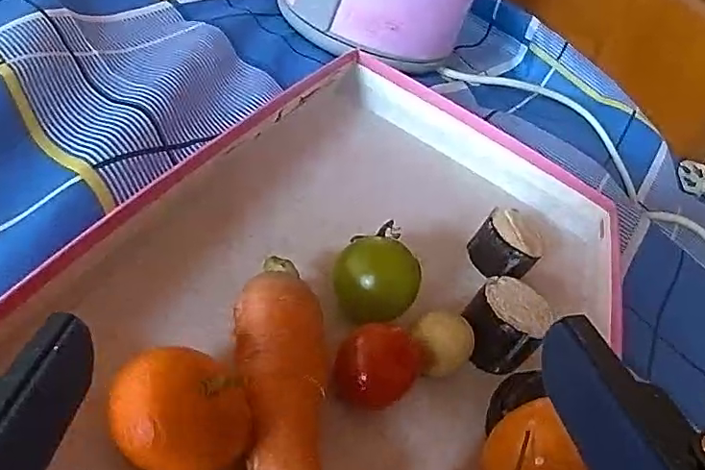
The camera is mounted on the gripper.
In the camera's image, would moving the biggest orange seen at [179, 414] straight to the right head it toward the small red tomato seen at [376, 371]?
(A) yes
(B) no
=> (A) yes
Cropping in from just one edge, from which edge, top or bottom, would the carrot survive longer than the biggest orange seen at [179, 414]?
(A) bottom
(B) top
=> (A) bottom
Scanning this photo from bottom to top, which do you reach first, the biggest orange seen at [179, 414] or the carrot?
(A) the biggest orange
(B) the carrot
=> (A) the biggest orange
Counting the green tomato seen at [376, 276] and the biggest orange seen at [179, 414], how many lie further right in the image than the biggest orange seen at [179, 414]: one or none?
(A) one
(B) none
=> (A) one
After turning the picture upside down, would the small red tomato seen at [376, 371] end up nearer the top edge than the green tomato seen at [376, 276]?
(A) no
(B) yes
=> (B) yes
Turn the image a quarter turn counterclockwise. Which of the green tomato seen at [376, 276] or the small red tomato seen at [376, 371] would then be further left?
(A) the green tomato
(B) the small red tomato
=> (A) the green tomato
